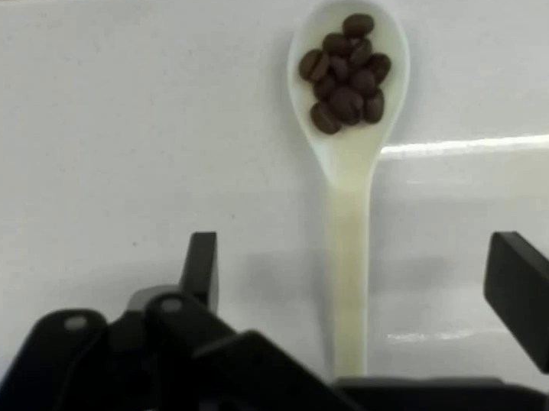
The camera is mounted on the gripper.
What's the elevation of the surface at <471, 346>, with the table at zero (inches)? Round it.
~0in
